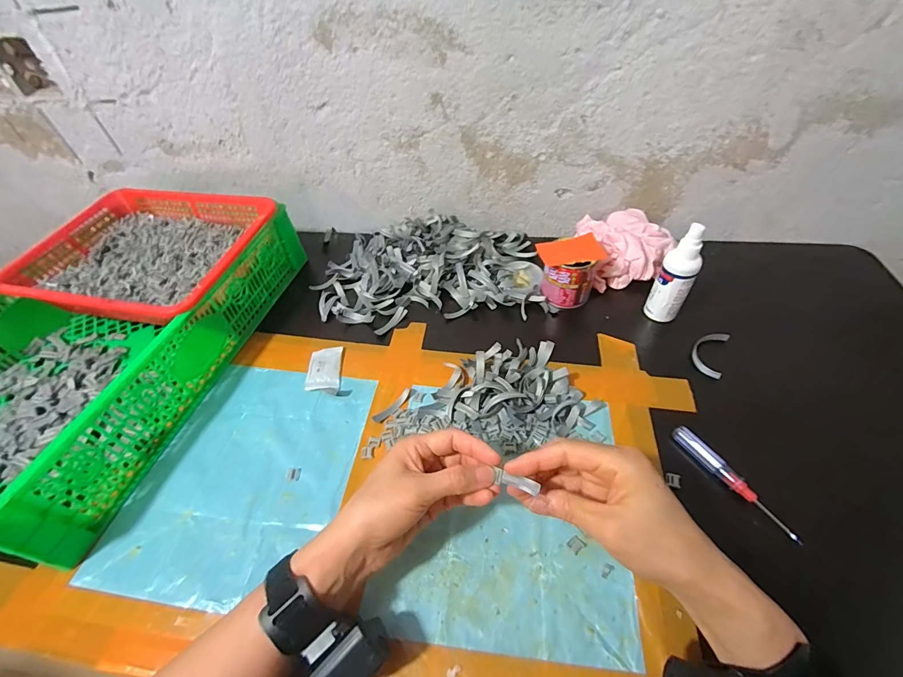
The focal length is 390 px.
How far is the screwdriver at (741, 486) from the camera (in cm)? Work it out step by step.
Opposite edges: (674, 429), (802, 543)
True size parallel to the image plane ≈ 15.9 cm
Size in pixels = √((802 - 674)² + (543 - 429)²) = 171 px
Depth = focal length × true size / size in pixels = 390 × 15.9 / 171 = 36.3 cm
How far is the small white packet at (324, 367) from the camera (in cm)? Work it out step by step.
Opposite edges: (333, 347), (333, 395)
True size parallel to the image plane ≈ 6.0 cm
Size in pixels = 395 - 347 = 48 px
Depth = focal length × true size / size in pixels = 390 × 6.0 / 48 = 48.8 cm
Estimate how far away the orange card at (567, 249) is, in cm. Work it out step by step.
Opposite edges: (539, 258), (601, 245)
True size parallel to the image plane ≈ 8.1 cm
Size in pixels = √((601 - 539)² + (258 - 245)²) = 63 px
Depth = focal length × true size / size in pixels = 390 × 8.1 / 63 = 50.1 cm
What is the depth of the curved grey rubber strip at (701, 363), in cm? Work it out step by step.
Opposite edges: (721, 332), (711, 378)
True size parallel to the image plane ≈ 5.6 cm
Size in pixels = √((721 - 711)² + (378 - 332)²) = 47 px
Depth = focal length × true size / size in pixels = 390 × 5.6 / 47 = 46.5 cm
